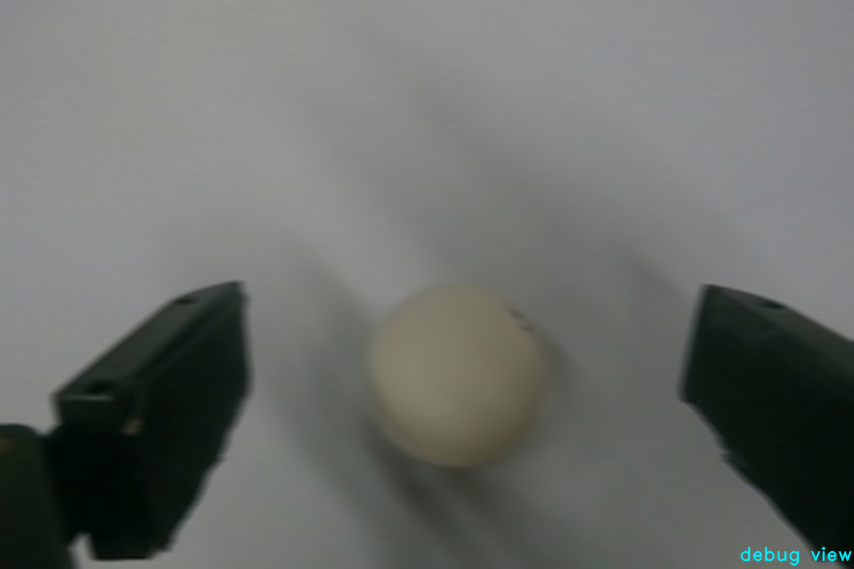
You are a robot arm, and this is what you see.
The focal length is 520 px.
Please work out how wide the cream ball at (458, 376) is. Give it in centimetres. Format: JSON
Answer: {"value_cm": 3.7}
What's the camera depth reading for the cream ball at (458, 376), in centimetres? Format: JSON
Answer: {"value_cm": 10.5}
